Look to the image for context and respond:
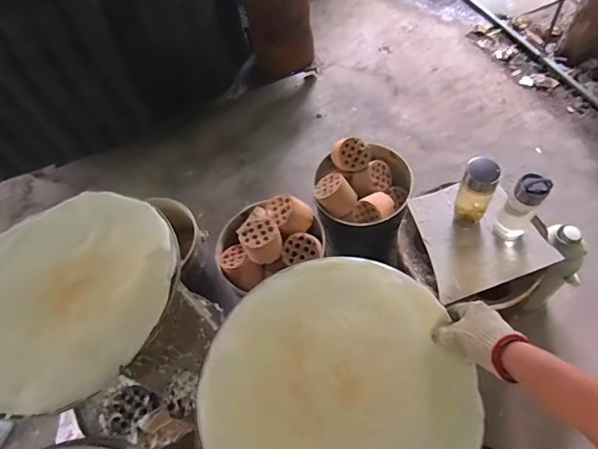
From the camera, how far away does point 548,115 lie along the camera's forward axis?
1.941 meters

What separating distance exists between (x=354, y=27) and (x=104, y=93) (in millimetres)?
1394

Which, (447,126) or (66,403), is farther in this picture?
(447,126)

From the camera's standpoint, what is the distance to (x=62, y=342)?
69.1 centimetres

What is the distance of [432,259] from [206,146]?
53.24 inches

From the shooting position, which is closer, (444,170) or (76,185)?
(444,170)

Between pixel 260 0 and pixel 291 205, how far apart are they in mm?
1136

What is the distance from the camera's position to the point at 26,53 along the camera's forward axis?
5.185 ft

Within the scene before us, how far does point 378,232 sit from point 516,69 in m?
1.497

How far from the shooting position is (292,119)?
217.2cm

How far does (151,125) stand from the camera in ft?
6.366

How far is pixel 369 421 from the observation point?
22.76 inches

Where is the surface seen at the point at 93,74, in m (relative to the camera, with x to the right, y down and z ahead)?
(-0.789, -0.581, 1.717)

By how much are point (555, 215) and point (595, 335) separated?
1.583ft

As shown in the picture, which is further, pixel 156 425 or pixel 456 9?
pixel 456 9

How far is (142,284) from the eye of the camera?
71.5cm

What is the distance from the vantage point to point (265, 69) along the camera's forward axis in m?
2.068

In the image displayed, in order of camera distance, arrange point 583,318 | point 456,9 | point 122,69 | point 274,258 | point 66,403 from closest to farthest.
point 66,403, point 274,258, point 583,318, point 122,69, point 456,9

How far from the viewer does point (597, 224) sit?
1577 millimetres

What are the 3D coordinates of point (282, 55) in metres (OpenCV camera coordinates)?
(-0.073, -0.806, 2.030)

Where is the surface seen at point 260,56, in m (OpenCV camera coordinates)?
(-0.177, -0.796, 2.032)

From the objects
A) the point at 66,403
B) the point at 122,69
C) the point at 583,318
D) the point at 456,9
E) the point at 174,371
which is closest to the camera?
the point at 66,403

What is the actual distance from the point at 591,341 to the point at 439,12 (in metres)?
1.968
